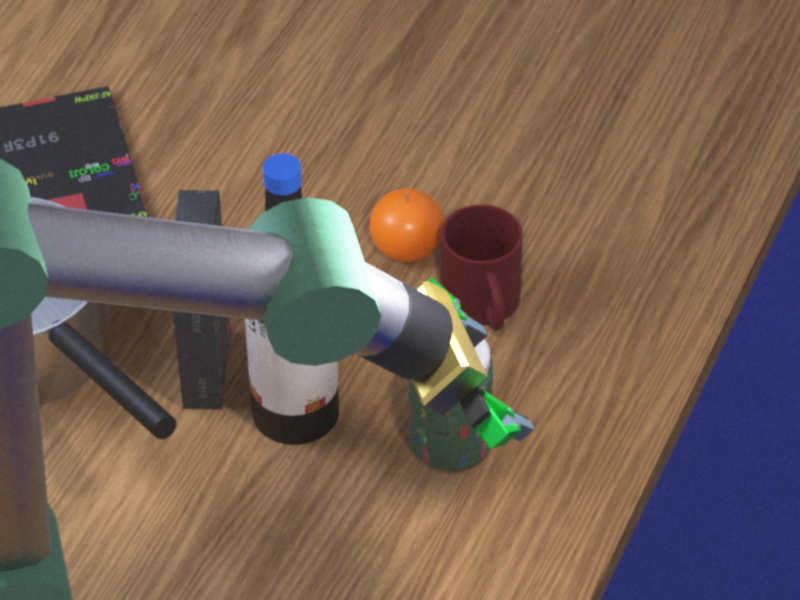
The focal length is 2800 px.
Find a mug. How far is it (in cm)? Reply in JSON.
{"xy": [483, 262], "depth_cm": 244.1}
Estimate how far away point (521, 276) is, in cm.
254.0
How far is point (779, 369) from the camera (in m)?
3.585
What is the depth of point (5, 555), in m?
2.061
